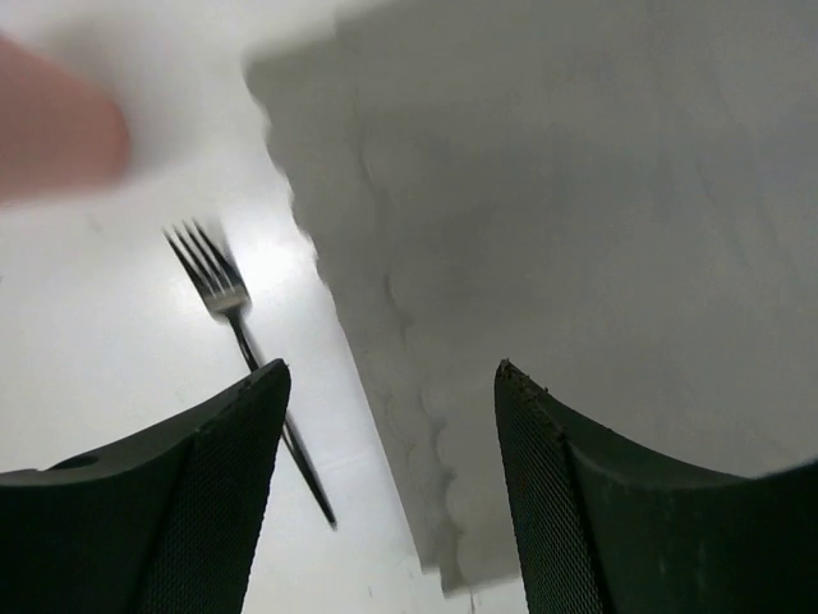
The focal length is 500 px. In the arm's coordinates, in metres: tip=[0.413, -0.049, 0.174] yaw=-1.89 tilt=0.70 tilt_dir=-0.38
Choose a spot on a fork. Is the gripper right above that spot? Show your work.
Fork: at (211, 269)
Spot straight below the gripper: (387, 291)
Offset right in the picture ≈ -0.104 m
Offset up in the picture ≈ 0.015 m
Picture right, in the arm's axes = (cos(yaw), sin(yaw)) = (cos(-1.89), sin(-1.89)) = (-0.314, -0.949)
Picture up, in the arm's axes = (-sin(yaw), cos(yaw)) = (0.949, -0.314)
Move = offset right × picture right + offset up × picture up = -0.104 × (-0.314, -0.949) + 0.015 × (0.949, -0.314) = (0.047, 0.094) m
Target = tip + move = (0.413, -0.049) + (0.047, 0.094) = (0.460, 0.045) m
Length of the move = √(0.047² + 0.094²) = 0.105 m
Lined up (within 0.02 m)? 0.105 ≥ 0.02, so no
